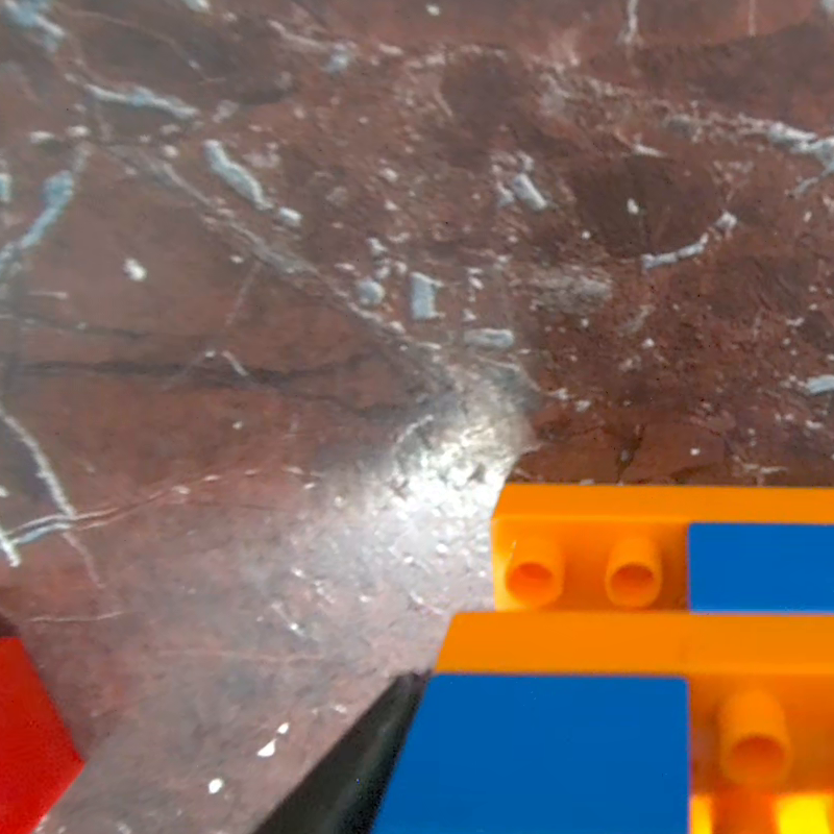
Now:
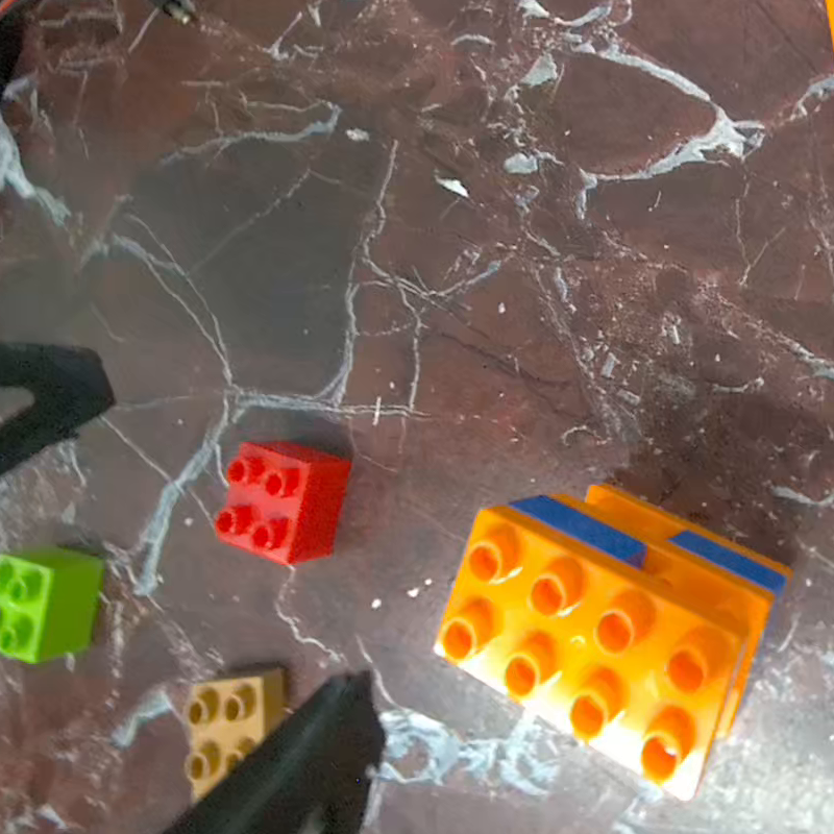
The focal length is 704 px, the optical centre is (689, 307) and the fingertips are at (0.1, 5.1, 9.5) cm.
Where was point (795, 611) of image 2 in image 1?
out of view
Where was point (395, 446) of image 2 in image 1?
[85, 581]
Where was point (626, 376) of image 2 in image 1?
[467, 304]
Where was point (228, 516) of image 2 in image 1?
out of view
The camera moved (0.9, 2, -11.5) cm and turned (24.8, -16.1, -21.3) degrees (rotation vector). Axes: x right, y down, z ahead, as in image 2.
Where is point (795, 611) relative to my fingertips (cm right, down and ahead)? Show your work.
In image 1: out of view, so can't triangulate
Estimated depth: about 20.1 cm
Right of the camera: about 3.1 cm
Down from the camera: about 8.1 cm
From the fingertips = (right, down, depth) - fingertips = (3.1, 8.1, 20.1) - (0.1, 5.1, 9.5) = (3.0, 3.0, 10.6) cm
Between the fingers? no
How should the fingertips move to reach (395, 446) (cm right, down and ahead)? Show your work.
In image 1: (85, 581)
Lens distortion: small
With the camera's turn undone = (85, 581) rotated by (-24.8, 16.1, 21.3) degrees = (180, 674)
Parallax in y = 674 - 446 = 228 px
Pixels from centre = 674 - 307 = 367 px
Depth = (focal length * move down - pixels from centre * move ahead) / parallax = (704 * 2 - 367 * (-11.5)) / 228 = (1408 - (-4220.5)) / 228 = 5628.5 / 228 = 24.7 cm
Right of the camera: about -10.3 cm
Down from the camera: about 4.6 cm
From the fingertips = (right, down, depth) - fingertips = (-10.3, 4.6, 24.7) - (0.1, 5.1, 9.5) = (-10.4, -0.5, 15.2) cm
Between the fingers? no
